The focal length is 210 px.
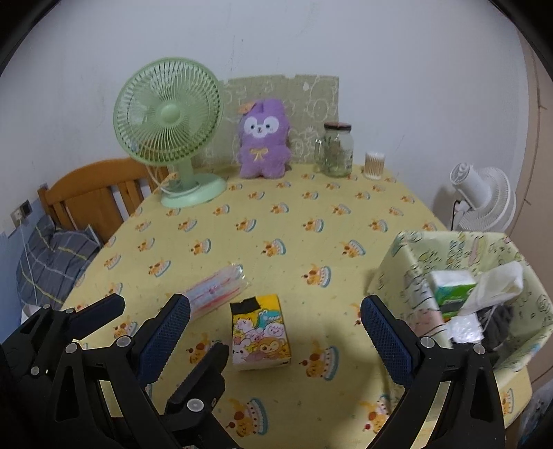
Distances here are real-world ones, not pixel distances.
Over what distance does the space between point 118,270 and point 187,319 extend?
0.279 meters

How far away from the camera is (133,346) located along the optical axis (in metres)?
0.062

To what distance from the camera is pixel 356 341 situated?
187 mm

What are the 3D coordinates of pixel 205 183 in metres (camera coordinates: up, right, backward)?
(0.128, -0.169, -0.486)

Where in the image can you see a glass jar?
[335, 150]

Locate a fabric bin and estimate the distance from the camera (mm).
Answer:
(407, 262), 140 mm

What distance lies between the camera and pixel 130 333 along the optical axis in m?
0.195

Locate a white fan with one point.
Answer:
(482, 197)

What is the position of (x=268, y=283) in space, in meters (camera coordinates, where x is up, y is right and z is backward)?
(-0.058, -0.008, -0.260)

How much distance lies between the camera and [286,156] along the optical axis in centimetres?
51.7

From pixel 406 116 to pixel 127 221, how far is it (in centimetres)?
83.5

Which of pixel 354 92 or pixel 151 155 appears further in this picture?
pixel 354 92

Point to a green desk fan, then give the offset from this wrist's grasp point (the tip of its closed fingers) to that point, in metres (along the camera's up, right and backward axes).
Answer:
[169,131], offset (0.222, -0.186, -0.180)

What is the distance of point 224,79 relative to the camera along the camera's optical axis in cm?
46.6

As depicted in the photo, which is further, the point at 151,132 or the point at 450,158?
the point at 450,158

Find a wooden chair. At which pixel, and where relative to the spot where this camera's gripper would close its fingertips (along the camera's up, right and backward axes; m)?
(93,193), offset (0.216, -0.759, -0.509)

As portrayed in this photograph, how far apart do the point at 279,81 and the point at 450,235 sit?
21.85 inches

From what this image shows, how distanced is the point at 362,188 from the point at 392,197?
0.076 meters

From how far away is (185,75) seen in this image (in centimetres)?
27.1

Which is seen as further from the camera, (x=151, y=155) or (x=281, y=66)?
(x=281, y=66)

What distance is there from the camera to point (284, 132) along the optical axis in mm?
496

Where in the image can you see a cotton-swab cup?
[374,165]

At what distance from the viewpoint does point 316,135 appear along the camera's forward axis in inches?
22.33
